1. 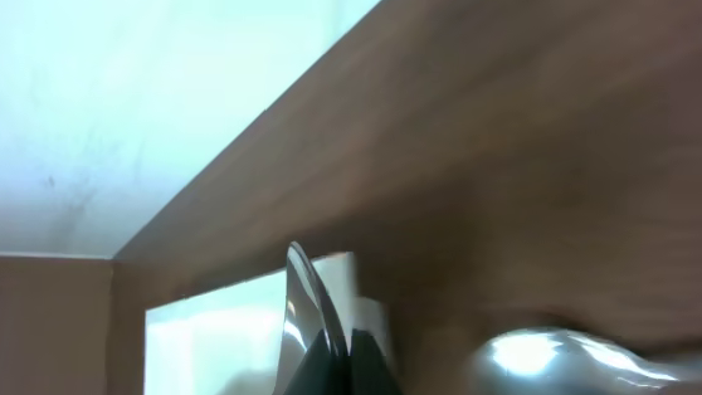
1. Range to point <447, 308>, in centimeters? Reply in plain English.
The camera is separated from point <447, 308> by 23.0 cm.
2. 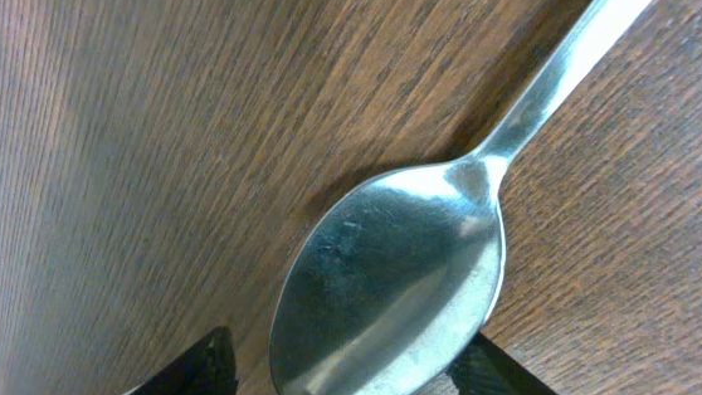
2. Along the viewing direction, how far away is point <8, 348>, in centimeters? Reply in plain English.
From the lens, point <8, 348> is about 19.8 cm away.
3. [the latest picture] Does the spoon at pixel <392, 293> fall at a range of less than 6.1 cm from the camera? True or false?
False
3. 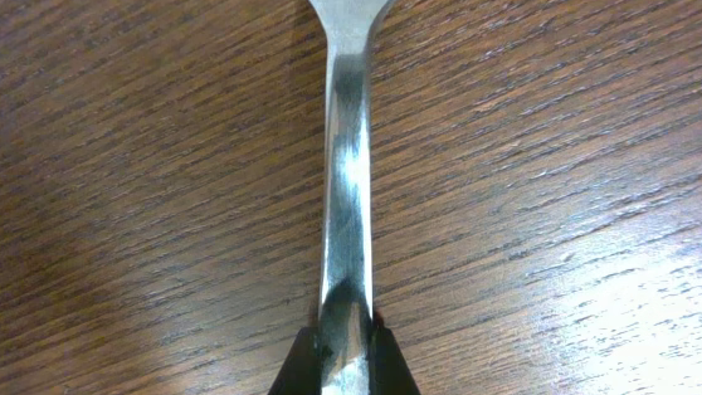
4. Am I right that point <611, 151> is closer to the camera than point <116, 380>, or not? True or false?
True
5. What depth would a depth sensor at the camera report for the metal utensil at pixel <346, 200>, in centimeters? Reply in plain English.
From the lens, the metal utensil at pixel <346, 200> is about 8.3 cm away.
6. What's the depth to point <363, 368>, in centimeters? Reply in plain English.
Measured from the camera, point <363, 368> is 9.2 cm away.
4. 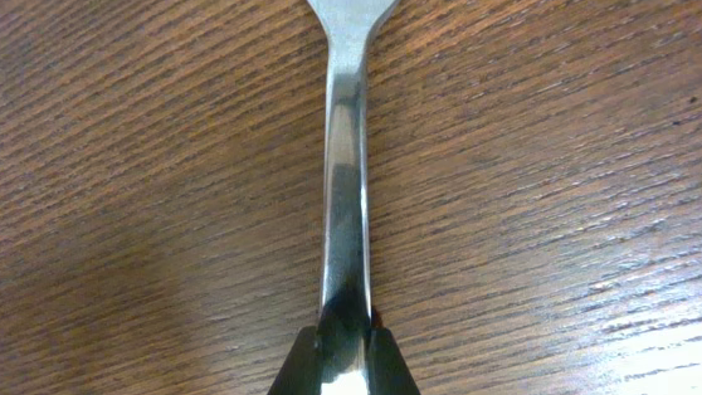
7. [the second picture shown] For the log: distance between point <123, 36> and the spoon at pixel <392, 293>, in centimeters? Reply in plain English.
Straight-line distance, point <123, 36> to the spoon at pixel <392, 293>: 9.7 cm.
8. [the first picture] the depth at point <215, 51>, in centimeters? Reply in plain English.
The scene depth at point <215, 51> is 34.1 cm.
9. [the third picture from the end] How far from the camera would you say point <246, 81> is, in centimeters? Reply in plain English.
Looking through the camera, point <246, 81> is about 9.8 cm away.
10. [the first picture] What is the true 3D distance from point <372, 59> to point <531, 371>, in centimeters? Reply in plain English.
The straight-line distance between point <372, 59> and point <531, 371> is 22.9 cm.
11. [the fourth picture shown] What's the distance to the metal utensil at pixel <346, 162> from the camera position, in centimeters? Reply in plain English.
The camera sees the metal utensil at pixel <346, 162> at a depth of 8.6 cm.
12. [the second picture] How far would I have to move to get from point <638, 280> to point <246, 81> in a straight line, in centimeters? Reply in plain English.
The actual distance between point <638, 280> and point <246, 81> is close to 9.3 cm.
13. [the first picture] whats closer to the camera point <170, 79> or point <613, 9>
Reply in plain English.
Depth-wise, of point <170, 79> and point <613, 9>, the nearer is point <613, 9>.
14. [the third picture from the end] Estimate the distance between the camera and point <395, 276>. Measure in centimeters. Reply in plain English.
The distance between the lens and point <395, 276> is 8.7 cm.
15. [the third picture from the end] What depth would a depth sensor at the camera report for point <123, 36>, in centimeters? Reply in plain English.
By my estimate, point <123, 36> is 10.9 cm from the camera.
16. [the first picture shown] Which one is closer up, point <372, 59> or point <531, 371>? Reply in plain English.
Out of point <372, 59> and point <531, 371>, closest to the camera is point <531, 371>.
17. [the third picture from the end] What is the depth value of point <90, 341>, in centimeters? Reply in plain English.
Point <90, 341> lies at roughly 16.5 cm from the camera.
